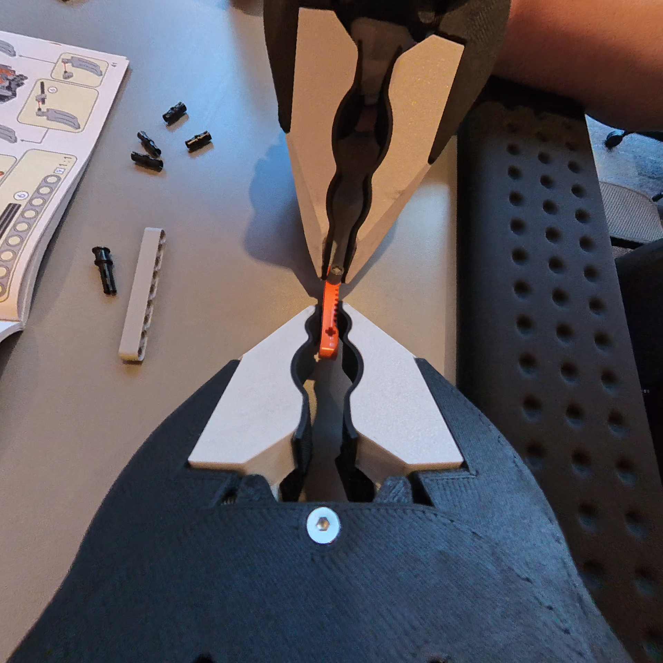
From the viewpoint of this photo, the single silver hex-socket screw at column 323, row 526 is 53 millimeters away.
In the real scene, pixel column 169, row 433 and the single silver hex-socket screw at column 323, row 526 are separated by 45 millimeters, point to point.
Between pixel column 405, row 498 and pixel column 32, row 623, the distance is 152 millimeters.
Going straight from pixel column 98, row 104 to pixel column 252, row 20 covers 138 millimeters.
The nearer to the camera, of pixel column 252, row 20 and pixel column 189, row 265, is pixel column 189, row 265.
